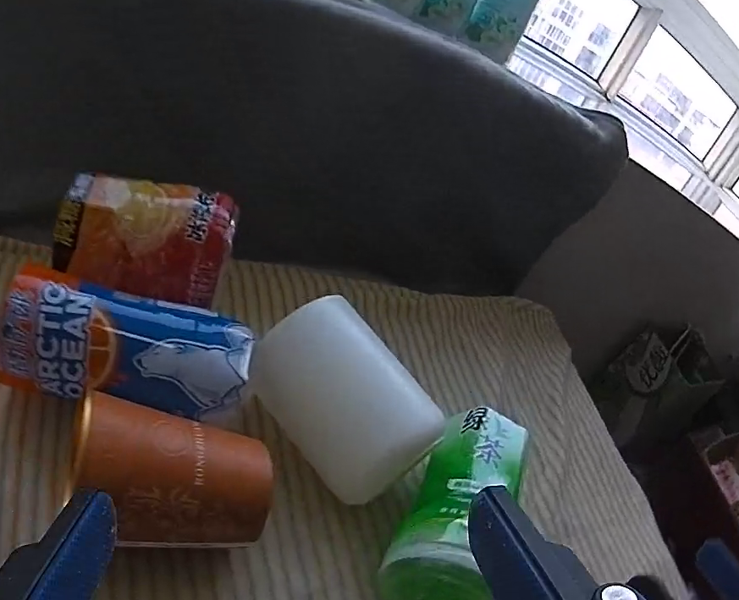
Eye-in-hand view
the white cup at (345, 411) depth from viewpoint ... 0.239 m
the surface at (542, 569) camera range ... 0.081 m
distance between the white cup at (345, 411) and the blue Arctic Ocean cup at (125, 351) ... 0.104 m
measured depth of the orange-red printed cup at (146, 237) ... 0.247 m
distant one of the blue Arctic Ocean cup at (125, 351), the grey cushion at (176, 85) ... the grey cushion
